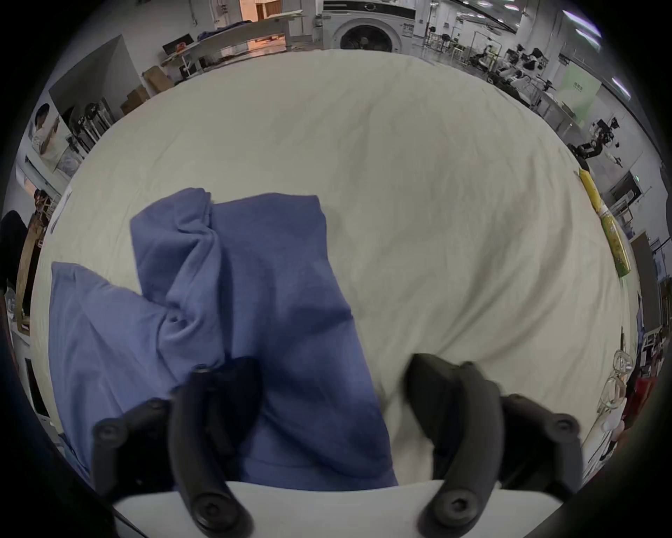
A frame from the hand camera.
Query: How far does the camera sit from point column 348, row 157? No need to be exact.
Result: 135mm
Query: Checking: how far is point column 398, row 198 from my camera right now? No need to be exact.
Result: 123mm
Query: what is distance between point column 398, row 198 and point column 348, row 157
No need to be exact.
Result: 51mm
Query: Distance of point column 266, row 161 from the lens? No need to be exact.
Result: 135mm
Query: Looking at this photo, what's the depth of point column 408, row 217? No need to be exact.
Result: 119mm
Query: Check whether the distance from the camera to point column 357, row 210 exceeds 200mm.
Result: no
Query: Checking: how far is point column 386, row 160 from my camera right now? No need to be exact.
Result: 135mm
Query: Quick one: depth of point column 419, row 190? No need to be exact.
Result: 126mm
